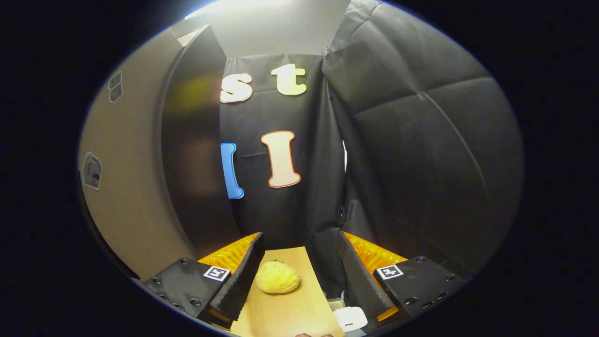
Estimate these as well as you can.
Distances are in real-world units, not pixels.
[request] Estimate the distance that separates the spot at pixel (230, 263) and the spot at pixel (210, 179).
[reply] 382 mm
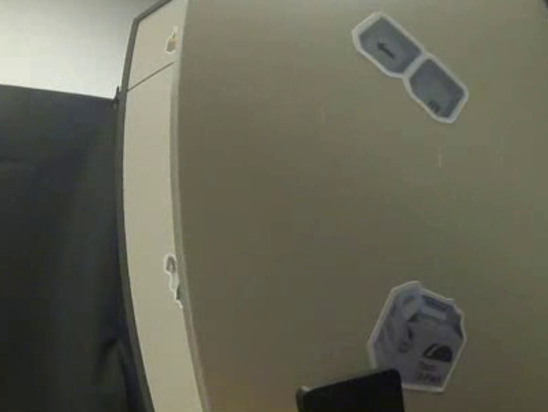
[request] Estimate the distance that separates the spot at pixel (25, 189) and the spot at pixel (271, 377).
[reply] 1533 mm
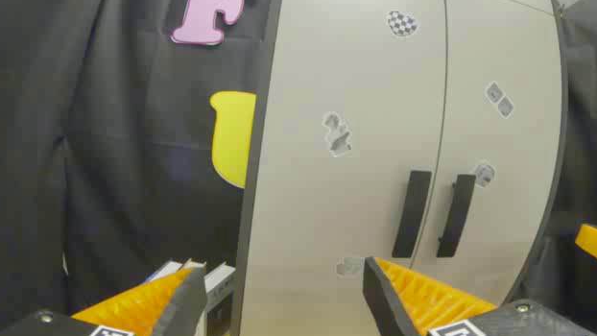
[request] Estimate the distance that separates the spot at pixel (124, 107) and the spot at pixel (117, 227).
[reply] 478 mm
